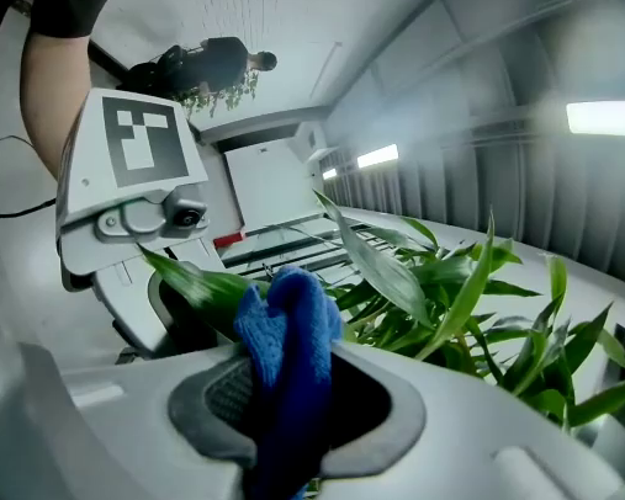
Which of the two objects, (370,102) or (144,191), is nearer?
(144,191)

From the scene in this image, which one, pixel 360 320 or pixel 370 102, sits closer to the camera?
pixel 360 320

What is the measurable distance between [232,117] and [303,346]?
181.42 inches

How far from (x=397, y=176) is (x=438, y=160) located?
0.841m

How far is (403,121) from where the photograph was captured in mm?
2173

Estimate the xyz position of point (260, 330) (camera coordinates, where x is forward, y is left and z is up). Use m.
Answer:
(0.075, 0.022, -0.035)

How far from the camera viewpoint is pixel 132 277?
0.079 metres

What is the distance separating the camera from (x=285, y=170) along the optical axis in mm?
5222

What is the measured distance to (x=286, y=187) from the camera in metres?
5.378

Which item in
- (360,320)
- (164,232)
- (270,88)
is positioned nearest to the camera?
(164,232)

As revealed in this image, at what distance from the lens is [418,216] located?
2588 mm

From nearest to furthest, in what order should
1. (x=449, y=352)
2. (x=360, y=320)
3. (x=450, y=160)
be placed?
(x=449, y=352) < (x=360, y=320) < (x=450, y=160)

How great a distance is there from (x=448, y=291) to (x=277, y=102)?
4.270 metres

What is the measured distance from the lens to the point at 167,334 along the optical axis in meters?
0.085

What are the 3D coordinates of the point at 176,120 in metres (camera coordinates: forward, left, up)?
(0.089, 0.088, 0.085)

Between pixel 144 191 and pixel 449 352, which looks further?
pixel 449 352

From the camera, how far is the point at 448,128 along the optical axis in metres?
1.606

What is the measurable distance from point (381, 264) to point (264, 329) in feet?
0.428

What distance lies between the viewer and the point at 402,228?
2.252m

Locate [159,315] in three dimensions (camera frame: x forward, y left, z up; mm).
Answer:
(85, 88, -39)

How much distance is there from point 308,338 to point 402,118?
309.4 cm

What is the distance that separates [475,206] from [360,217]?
1.991 meters

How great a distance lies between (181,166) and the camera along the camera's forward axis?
0.096 meters
